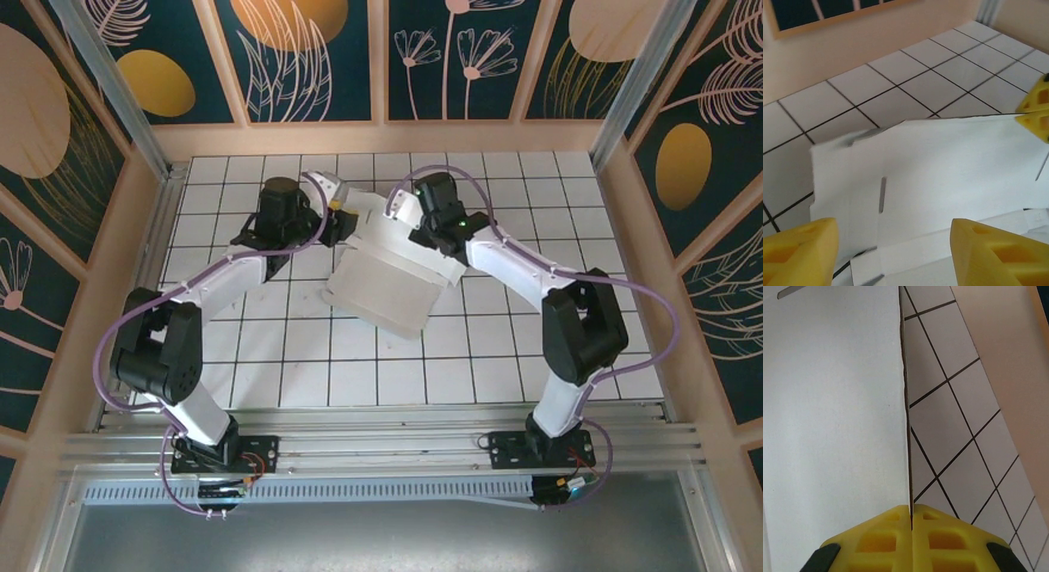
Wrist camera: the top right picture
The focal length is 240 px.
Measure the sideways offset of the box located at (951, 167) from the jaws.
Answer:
Right: 0.054 m.
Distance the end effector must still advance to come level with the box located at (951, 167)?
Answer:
0.115 m.
